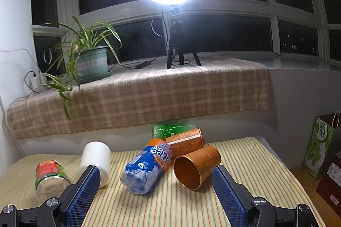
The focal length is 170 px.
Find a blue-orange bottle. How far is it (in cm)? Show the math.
Pixel: (148, 170)
Opposite edges: (136, 156), (159, 178)
Size in the image = sqrt((159 - 136)^2 + (178 - 156)^2) = 32 px
Actual size: about 6.1 cm
Distance from the camera = focal length * actual size / size in the image = 170 * 6.1 / 32 = 32.4 cm
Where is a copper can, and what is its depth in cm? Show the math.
Pixel: (184, 142)
Opposite edges: (171, 148), (202, 138)
Size in the image = sqrt((202 - 171)^2 + (148 - 138)^2) = 33 px
Actual size: about 7.6 cm
Distance from the camera = focal length * actual size / size in the image = 170 * 7.6 / 33 = 39.2 cm
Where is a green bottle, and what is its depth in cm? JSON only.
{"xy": [168, 130], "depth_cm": 44.4}
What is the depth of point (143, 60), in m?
1.144
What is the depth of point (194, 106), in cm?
45.6
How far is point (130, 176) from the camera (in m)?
0.290
